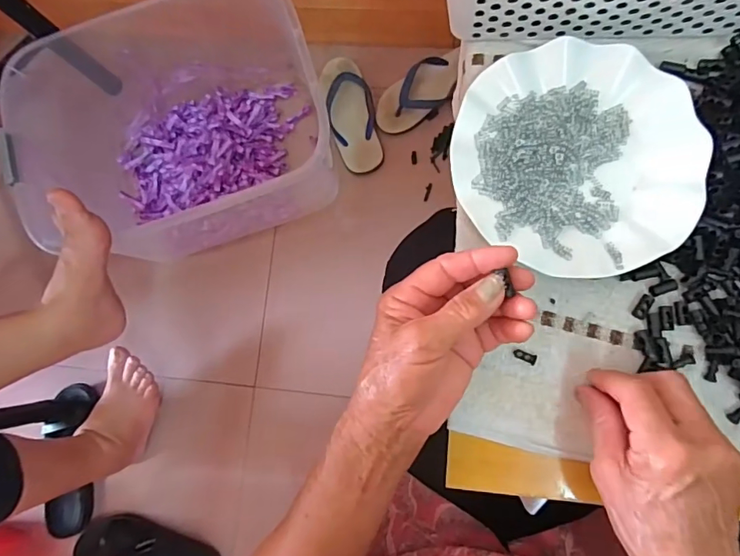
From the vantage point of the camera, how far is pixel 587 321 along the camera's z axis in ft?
1.163

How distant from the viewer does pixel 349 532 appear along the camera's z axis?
0.307m

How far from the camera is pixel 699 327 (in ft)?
1.122

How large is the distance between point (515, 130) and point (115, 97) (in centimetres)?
92.5

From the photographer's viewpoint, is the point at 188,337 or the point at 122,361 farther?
the point at 188,337

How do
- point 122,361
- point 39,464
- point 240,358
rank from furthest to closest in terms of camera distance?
point 240,358 → point 122,361 → point 39,464

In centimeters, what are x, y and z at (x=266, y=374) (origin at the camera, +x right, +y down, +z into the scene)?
(-18.9, 17.7, 89.7)

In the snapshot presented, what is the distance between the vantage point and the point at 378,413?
0.288 m

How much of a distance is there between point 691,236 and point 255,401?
0.749m

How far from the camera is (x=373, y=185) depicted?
0.915m

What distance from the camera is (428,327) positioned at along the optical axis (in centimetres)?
28.1

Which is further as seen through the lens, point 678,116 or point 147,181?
point 147,181

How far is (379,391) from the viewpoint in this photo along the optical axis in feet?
0.946

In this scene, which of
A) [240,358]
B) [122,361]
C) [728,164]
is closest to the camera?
[728,164]

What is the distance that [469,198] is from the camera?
36.0cm

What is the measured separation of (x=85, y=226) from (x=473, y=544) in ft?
1.826

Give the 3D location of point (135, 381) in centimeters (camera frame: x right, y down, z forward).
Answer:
(-39.1, 17.1, 82.5)

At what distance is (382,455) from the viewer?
30.1 cm

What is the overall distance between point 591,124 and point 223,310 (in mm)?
739

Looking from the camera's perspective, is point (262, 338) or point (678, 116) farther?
point (262, 338)

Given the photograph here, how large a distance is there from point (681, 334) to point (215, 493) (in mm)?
781

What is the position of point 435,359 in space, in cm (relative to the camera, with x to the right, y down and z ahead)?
(3.9, 4.8, 28.3)

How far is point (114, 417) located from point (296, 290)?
364mm
